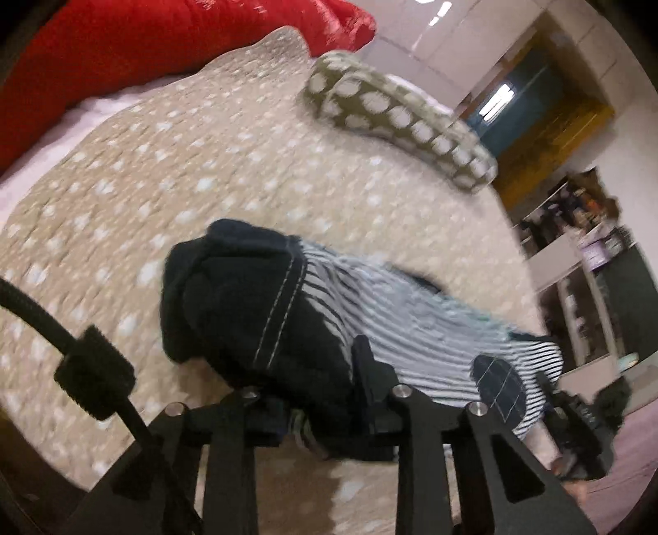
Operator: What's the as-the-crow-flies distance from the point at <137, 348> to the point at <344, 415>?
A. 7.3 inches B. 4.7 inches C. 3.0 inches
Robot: B
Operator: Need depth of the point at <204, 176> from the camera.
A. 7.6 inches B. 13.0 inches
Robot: A
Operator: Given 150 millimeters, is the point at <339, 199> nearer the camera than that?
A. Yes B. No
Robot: B
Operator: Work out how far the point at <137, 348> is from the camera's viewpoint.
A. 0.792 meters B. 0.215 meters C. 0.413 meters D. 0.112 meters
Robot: D
